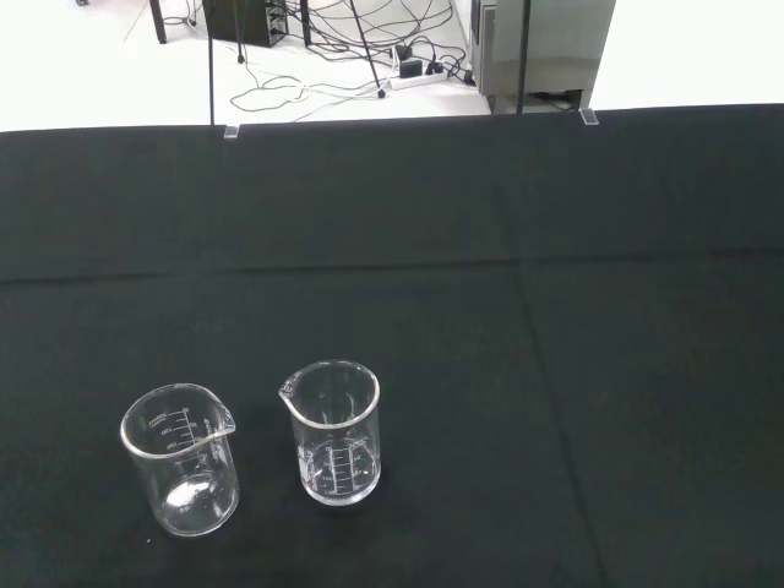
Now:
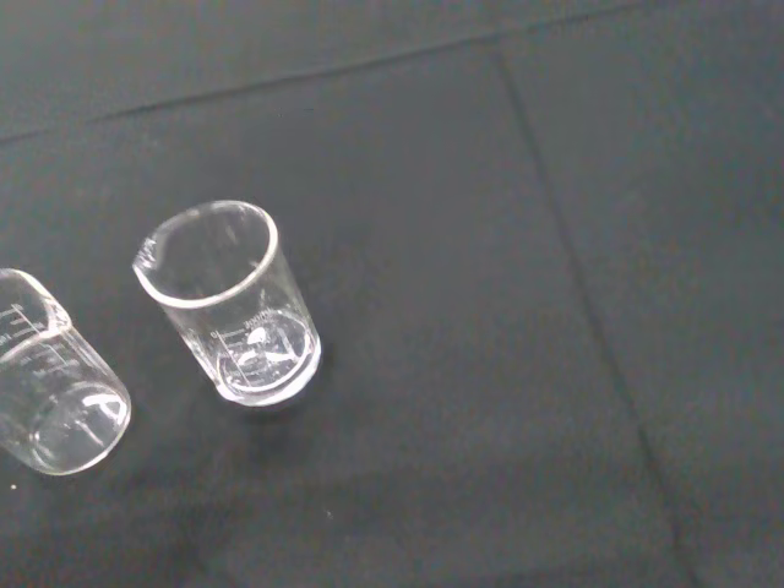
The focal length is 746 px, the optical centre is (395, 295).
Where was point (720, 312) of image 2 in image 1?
[659, 488]
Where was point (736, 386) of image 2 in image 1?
[665, 540]
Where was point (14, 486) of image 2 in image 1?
[149, 540]
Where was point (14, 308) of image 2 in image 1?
[183, 410]
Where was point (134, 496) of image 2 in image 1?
[239, 558]
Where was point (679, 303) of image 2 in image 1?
[632, 477]
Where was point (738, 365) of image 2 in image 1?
[667, 526]
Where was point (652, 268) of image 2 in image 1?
[615, 450]
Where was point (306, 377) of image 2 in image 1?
[369, 491]
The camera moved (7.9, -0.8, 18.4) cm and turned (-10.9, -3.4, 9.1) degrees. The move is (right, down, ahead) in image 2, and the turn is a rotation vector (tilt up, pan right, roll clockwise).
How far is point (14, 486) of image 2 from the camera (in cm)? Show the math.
Same point in image 1: (149, 540)
Lens distortion: small
Corrected for the turn = (149, 540) rotated by (10.9, 3.4, -9.1) degrees = (235, 418)
Parallax in x = 235 - 14 = 221 px
Pixels from centre = 235 - 395 = -160 px
Depth = (focal length × move right - pixels from centre × move ahead) / parallax = (746 × 7.9 - (-160) × 18.4) / 221 = (5893.4 - (-2944)) / 221 = 8837.4 / 221 = 40.0 cm
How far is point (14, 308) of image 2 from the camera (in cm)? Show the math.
Same point in image 1: (183, 410)
Lens distortion: small
Corrected for the turn = (183, 410) rotated by (10.9, 3.4, -9.1) degrees = (242, 295)
Parallax in x = 242 - 14 = 228 px
Pixels from centre = 242 - 395 = -153 px
Depth = (focal length × move right - pixels from centre × move ahead) / parallax = (746 × 7.9 - (-153) × 18.4) / 228 = (5893.4 - (-2815.2)) / 228 = 8708.6 / 228 = 38.2 cm
